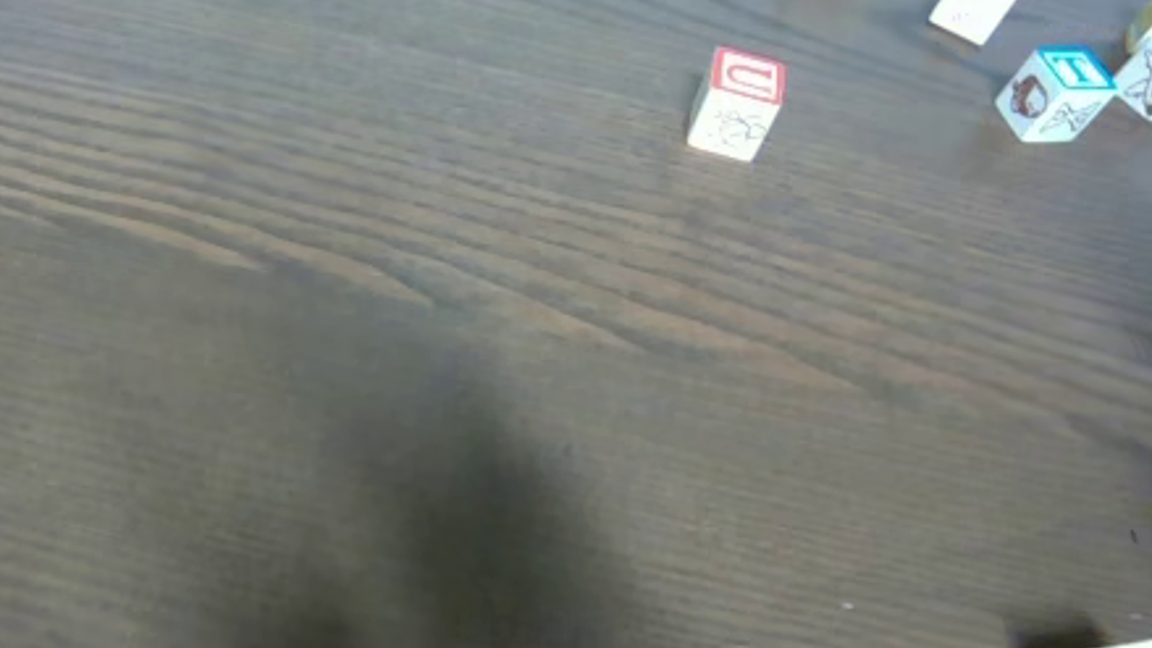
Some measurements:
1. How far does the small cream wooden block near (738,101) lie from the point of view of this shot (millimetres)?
about 345 mm
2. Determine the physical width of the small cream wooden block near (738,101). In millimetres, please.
about 32 mm
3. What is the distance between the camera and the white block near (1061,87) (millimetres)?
about 378 mm
